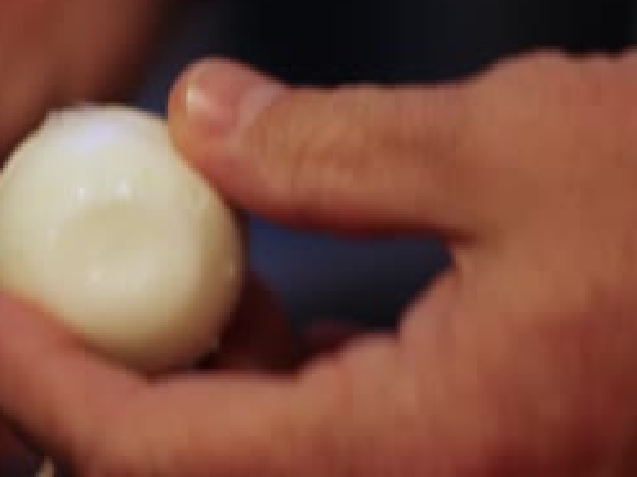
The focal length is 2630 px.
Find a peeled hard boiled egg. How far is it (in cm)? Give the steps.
Location: (114, 238)
Edges: (16, 150), (220, 331)
Size in pixels = sqrt((220 - 16)^2 + (331 - 150)^2) = 273 px
True size: about 4.2 cm
Depth = focal length * true size / size in pixels = 2630 * 4.2 / 273 = 40.5 cm
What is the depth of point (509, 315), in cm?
38.7
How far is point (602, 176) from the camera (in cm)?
38.8
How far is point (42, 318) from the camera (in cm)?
40.5
